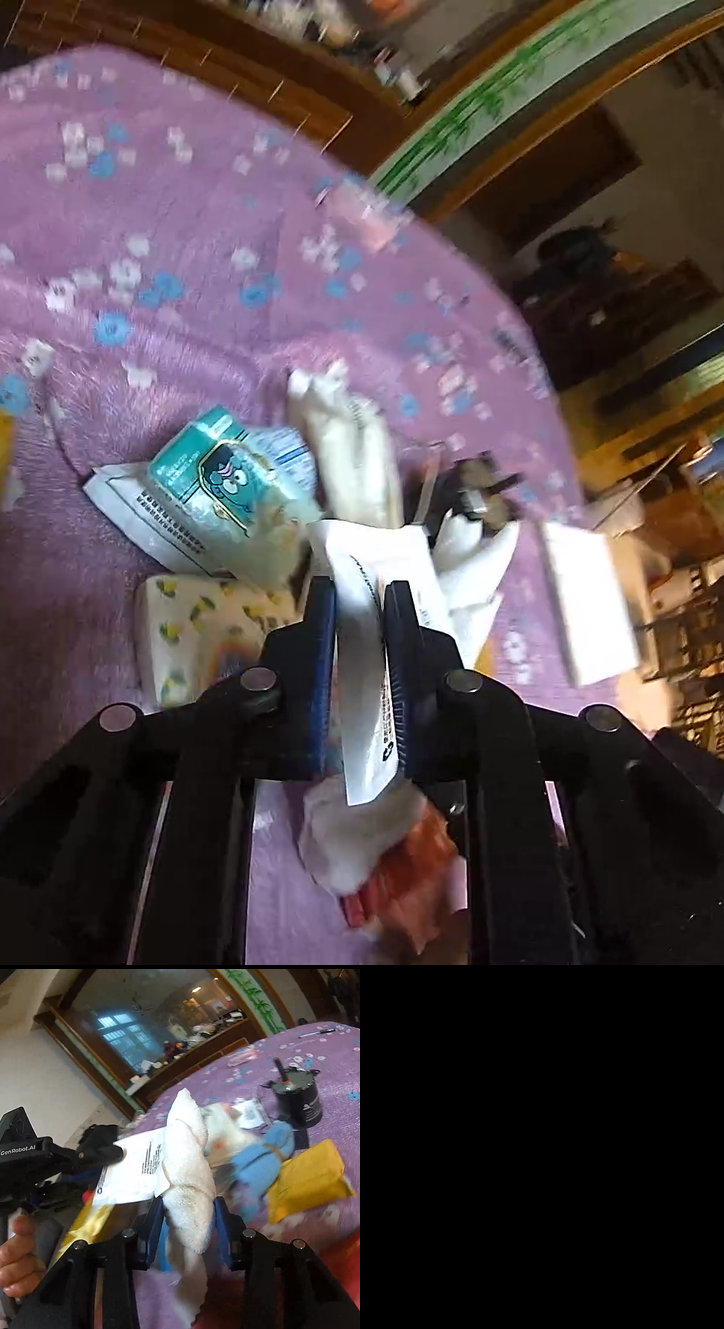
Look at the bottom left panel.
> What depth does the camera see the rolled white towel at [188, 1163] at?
11.8 centimeters
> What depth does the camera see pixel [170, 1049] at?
114.9 centimeters
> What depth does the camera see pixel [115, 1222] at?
23.3 centimeters
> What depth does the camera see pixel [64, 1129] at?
132.5 centimeters
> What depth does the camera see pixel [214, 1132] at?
20.0 centimeters
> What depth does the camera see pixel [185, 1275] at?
8.6 centimeters
